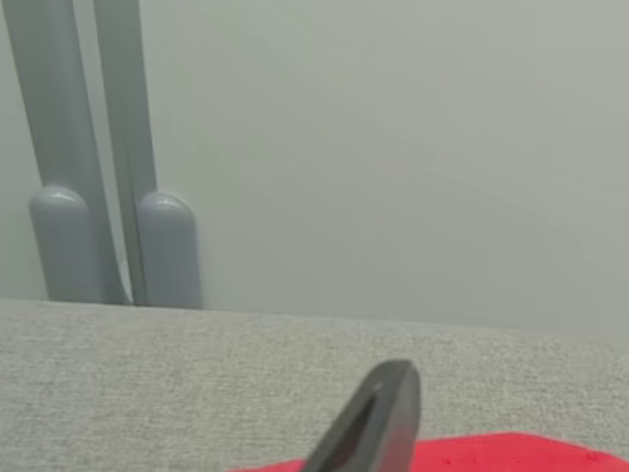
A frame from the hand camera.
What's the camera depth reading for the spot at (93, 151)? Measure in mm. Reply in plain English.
It's roughly 615 millimeters from the lens.
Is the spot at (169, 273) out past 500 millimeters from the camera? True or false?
True.
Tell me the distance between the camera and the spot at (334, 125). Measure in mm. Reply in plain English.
Somewhere near 578 millimeters.
